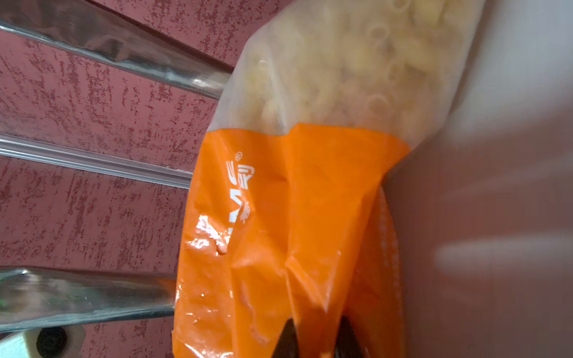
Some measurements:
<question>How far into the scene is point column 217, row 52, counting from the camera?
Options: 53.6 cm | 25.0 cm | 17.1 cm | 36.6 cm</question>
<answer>36.6 cm</answer>
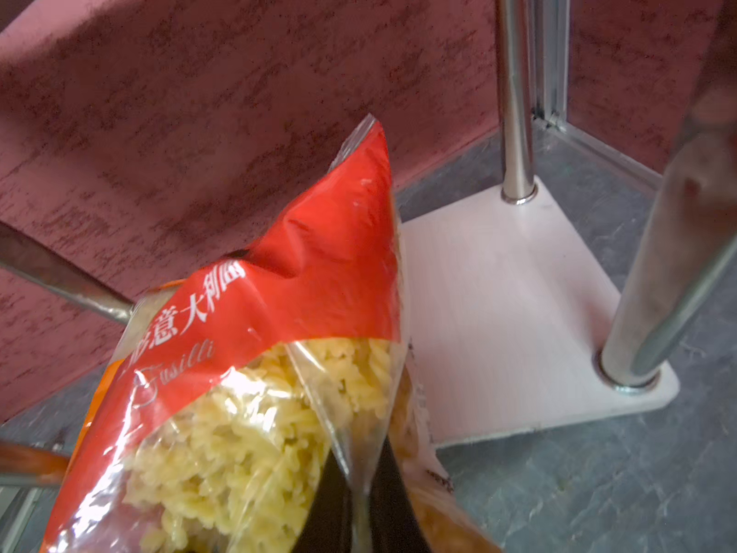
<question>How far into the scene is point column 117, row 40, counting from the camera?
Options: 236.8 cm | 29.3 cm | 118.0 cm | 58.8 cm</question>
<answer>29.3 cm</answer>
